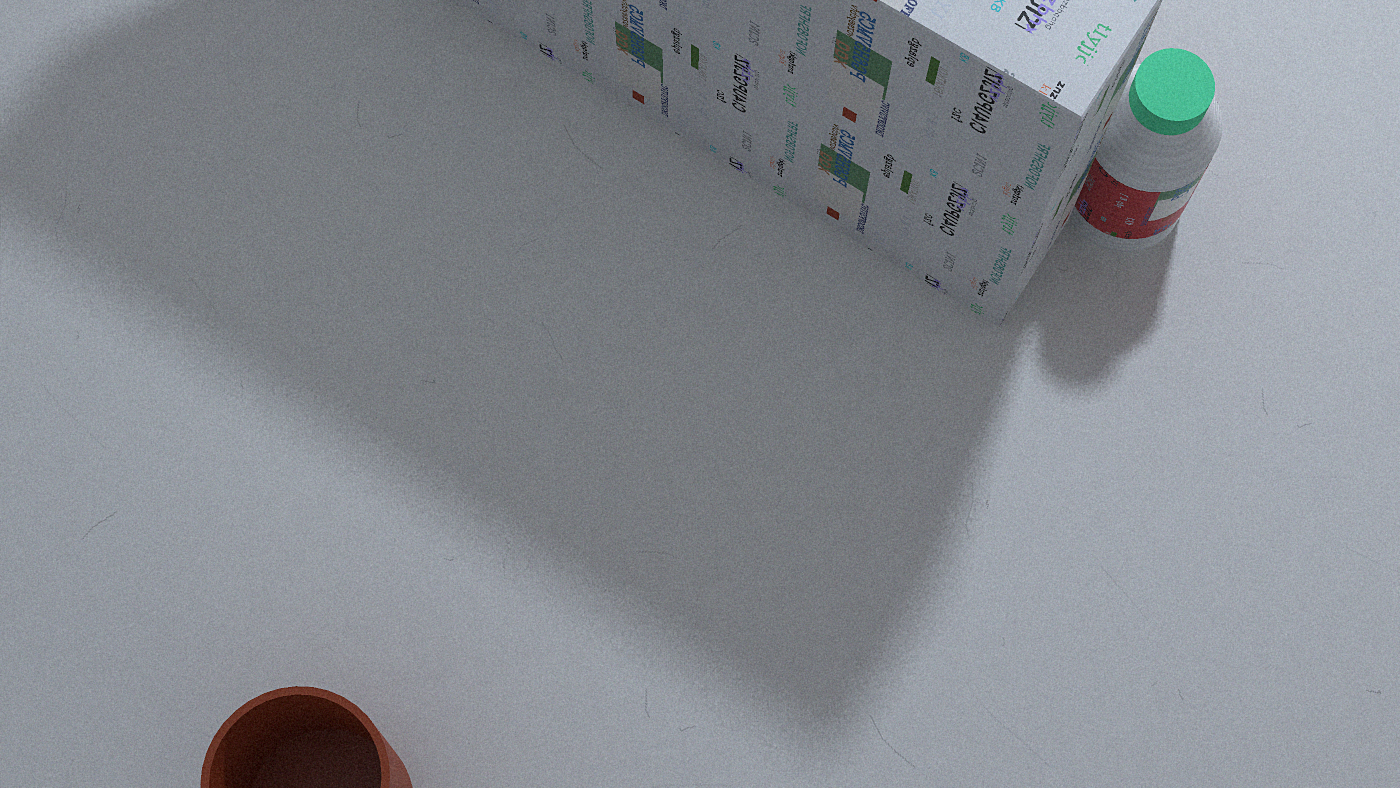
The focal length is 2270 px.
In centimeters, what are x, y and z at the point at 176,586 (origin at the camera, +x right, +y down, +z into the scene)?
(-20.7, 7.6, 90.0)

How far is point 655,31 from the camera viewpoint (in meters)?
0.882

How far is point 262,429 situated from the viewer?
0.920 meters

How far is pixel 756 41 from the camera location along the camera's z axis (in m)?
0.836

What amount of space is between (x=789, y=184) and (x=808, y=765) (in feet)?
0.777

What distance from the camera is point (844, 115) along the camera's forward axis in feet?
2.778

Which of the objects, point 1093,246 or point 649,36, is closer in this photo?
point 649,36

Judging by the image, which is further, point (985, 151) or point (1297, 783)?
point (1297, 783)

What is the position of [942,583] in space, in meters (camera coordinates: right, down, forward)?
(0.096, 0.075, 0.903)

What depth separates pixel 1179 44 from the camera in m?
0.976

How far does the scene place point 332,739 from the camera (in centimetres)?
87.8

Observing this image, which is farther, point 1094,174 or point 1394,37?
point 1394,37

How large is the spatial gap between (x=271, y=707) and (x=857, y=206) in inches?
11.93

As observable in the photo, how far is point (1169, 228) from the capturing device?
0.938 m

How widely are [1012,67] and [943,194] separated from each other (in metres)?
0.113

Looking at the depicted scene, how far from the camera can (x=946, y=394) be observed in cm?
92.7

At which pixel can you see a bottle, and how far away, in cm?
(1151, 153), 86.7 cm

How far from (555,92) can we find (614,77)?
0.033 m
